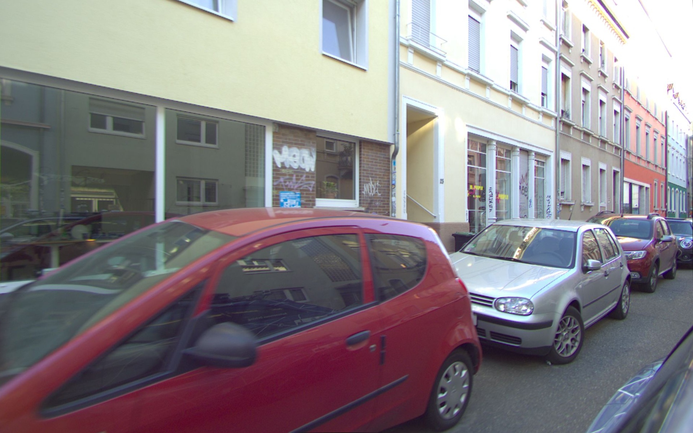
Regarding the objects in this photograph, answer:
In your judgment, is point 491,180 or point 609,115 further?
point 609,115

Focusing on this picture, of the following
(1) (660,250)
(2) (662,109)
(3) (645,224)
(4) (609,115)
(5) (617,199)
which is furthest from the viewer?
(2) (662,109)

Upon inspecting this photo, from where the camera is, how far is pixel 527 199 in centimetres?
1273

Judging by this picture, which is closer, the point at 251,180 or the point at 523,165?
the point at 251,180

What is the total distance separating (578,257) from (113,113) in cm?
770

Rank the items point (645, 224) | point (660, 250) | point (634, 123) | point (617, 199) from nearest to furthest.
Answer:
point (660, 250)
point (645, 224)
point (617, 199)
point (634, 123)

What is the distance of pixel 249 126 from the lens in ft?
22.0

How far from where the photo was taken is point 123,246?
6.97ft

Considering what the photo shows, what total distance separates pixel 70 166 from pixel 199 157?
9.78 ft

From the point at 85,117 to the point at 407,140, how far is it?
6570mm

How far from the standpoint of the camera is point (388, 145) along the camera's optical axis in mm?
7790

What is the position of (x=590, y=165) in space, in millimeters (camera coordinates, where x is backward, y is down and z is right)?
(-16780, -2108, 11631)

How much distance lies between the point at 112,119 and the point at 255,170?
10.2 ft

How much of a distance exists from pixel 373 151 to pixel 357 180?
0.70 metres

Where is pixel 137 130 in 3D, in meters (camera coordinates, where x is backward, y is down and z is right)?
(-8.01, -1.75, -4.57)

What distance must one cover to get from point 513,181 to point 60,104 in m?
12.6

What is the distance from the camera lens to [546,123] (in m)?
13.3

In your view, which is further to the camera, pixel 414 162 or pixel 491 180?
pixel 491 180

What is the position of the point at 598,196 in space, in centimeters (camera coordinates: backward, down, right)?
(-1733, -74, 1242)

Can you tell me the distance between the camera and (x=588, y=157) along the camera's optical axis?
642 inches

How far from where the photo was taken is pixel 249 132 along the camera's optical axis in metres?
6.64

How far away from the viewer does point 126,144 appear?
31.0 ft

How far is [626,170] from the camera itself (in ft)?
66.4
